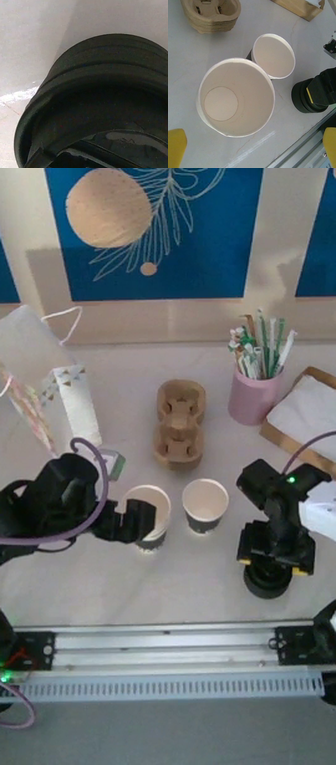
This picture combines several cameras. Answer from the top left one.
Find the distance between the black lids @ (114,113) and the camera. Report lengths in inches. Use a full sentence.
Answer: Measured from the camera, the black lids @ (114,113) are 3.2in away.
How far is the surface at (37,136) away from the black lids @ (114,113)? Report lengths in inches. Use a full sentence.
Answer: A straight line from the surface at (37,136) to the black lids @ (114,113) would be 1.4in long.
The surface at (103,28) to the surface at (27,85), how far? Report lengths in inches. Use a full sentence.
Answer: As the crow flies, the surface at (103,28) to the surface at (27,85) is 2.2in.
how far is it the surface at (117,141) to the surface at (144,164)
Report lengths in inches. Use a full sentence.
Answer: The distance from the surface at (117,141) to the surface at (144,164) is 0.6in.
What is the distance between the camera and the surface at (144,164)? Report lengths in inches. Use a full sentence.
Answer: The range from the camera to the surface at (144,164) is 3.3in.
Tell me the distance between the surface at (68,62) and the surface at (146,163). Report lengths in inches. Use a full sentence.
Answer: distance from the surface at (68,62) to the surface at (146,163) is roughly 2.2in
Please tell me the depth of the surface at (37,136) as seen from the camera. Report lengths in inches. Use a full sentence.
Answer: As far as I can tell, the surface at (37,136) is 3.7in from the camera.
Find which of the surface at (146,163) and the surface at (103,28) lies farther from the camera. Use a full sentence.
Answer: Between the surface at (146,163) and the surface at (103,28), the object deeper in the scene is the surface at (103,28).
